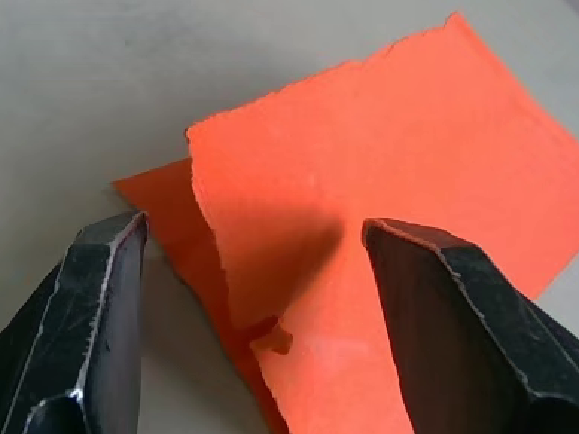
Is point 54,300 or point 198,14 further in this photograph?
point 198,14

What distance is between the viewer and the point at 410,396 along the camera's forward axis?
0.298ft

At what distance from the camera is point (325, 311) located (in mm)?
113

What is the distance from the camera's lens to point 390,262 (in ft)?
0.32

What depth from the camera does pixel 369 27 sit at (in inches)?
7.69

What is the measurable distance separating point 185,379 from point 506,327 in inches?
2.29

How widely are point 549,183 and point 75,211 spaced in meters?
0.12

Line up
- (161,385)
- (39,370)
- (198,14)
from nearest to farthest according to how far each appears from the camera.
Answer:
(39,370)
(161,385)
(198,14)

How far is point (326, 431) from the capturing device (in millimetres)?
108

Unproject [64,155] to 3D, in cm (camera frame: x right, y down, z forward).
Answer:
(-4.8, -1.3, 12.1)

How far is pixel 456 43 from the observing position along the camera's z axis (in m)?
0.15

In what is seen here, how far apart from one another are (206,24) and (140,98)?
40mm

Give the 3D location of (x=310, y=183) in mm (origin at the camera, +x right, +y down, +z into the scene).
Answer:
(4, -6, 112)

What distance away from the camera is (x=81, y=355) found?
0.06 m

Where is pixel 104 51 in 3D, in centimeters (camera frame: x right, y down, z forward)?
(-4.7, -4.3, 14.3)

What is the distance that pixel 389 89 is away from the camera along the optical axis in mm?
135

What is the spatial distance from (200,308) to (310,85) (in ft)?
0.17

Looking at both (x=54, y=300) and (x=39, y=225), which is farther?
(x=39, y=225)

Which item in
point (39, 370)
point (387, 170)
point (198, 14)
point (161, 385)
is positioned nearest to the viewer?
point (39, 370)

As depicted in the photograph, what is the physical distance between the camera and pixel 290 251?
109mm

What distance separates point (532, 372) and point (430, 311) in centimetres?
1.8

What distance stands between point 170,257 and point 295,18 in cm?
10.2

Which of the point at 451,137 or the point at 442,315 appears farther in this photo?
the point at 451,137
